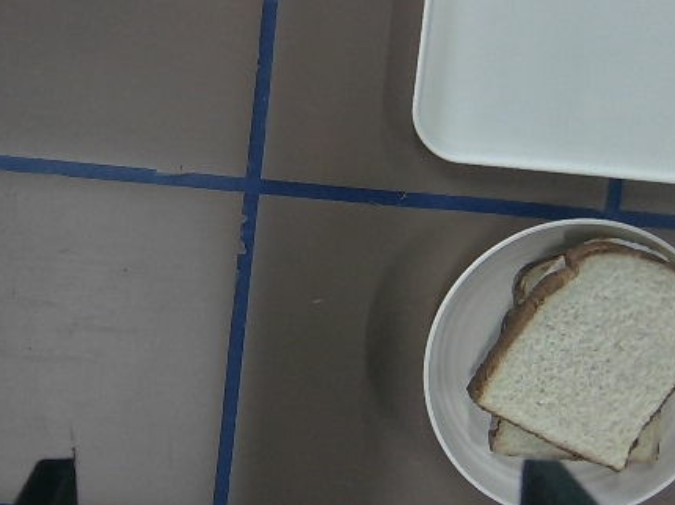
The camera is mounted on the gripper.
- Hey, quick one: is the plate seen at (477, 300) or the tray seen at (580, 29) farther from the gripper's fingertips?
1) the plate
2) the tray
- 2)
- Horizontally, relative to the bread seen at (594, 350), is the plate seen at (477, 300) left or right in the picture?
1) left
2) right
- 1)
- With the tray seen at (580, 29) as the fixed target, is the bread moved down or up in the image?
1) up
2) down
- 1)
- Does a 23in forward stroke of the gripper carry the fingertips past the bread?
1) No
2) Yes
- 2)
